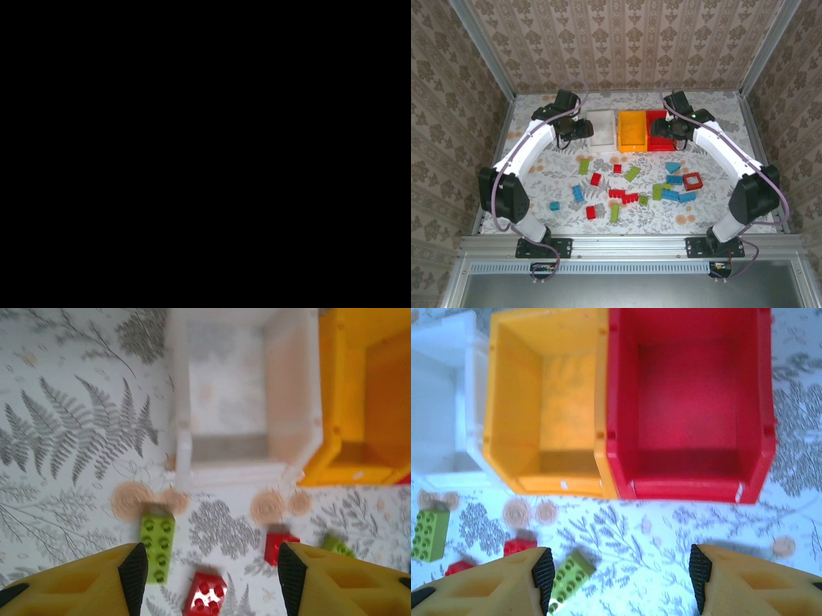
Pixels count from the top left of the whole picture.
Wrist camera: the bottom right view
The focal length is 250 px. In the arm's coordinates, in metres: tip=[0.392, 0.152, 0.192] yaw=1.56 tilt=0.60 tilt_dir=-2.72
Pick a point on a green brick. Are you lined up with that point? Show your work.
Green brick: pixel (571, 577)
Spot straight below the gripper: (666, 511)
Gap right in the picture ≈ -0.099 m
Gap up in the picture ≈ -0.068 m
Picture right, in the arm's axes = (cos(yaw), sin(yaw)) = (cos(1.56), sin(1.56)) = (0.011, 1.000)
Picture up, in the arm's axes = (-sin(yaw), cos(yaw)) = (-1.000, 0.011)
Move = gap right × picture right + gap up × picture up = -0.099 × (0.011, 1.000) + (-0.068) × (-1.000, 0.011) = (0.067, -0.100) m
Target = tip + move = (0.392, 0.152) + (0.067, -0.100) = (0.459, 0.052) m
Distance to move = √(0.067² + (-0.100)²) = 0.120 m
Lined up (within 0.02 m)? 0.120 ≥ 0.02, so no
